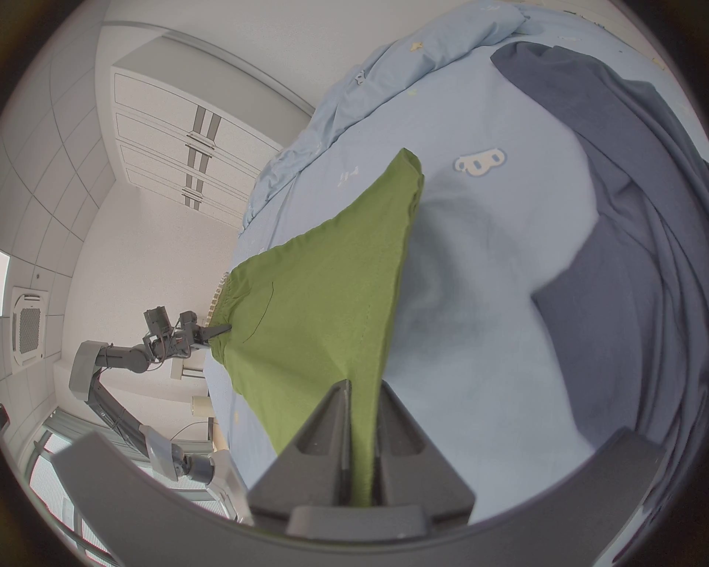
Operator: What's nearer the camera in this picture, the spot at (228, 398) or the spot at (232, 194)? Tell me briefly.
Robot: The spot at (228, 398) is nearer the lens.
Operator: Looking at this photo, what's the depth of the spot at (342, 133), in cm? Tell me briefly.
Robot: Its depth is about 43.2cm.
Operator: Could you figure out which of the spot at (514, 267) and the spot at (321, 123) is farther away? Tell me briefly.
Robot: The spot at (321, 123) is the farther one.
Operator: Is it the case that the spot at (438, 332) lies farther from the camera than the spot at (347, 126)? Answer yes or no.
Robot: No
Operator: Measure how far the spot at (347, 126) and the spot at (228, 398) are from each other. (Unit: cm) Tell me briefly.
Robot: Looks like 81.9cm.
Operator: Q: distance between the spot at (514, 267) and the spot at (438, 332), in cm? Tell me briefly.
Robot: They're about 7.4cm apart.
